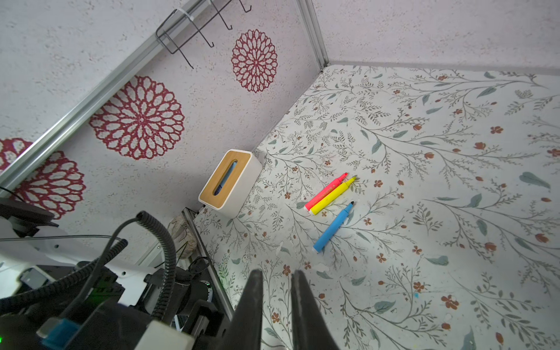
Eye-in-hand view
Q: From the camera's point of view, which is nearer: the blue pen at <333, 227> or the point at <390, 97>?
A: the blue pen at <333, 227>
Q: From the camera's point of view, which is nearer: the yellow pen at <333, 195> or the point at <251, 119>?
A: the yellow pen at <333, 195>
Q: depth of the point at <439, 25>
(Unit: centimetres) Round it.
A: 45 cm
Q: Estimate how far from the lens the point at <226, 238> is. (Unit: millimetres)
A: 520 mm
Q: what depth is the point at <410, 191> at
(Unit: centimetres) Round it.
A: 36 cm
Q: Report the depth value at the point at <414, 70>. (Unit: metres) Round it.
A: 0.51 m
